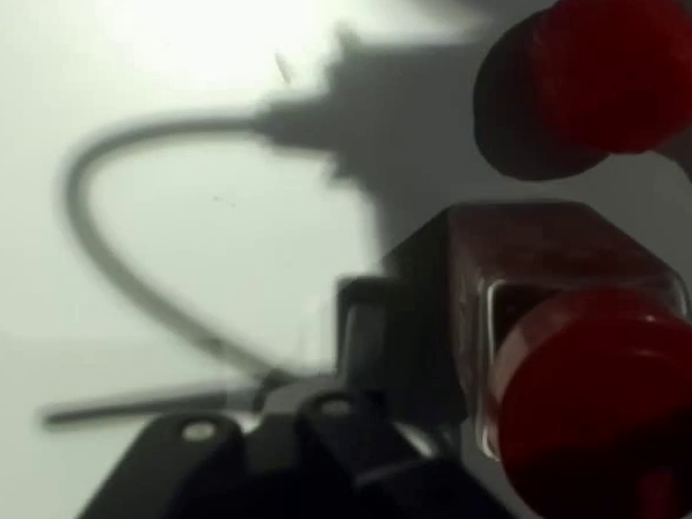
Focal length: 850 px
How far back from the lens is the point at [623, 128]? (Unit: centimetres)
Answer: About 21 centimetres.
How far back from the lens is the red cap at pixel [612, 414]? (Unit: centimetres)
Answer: About 14 centimetres.
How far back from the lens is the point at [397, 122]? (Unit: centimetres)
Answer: About 24 centimetres.
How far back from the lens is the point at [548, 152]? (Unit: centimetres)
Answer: About 24 centimetres.
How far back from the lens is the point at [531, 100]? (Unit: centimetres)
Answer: About 24 centimetres.
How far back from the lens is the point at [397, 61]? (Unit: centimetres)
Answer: About 24 centimetres.
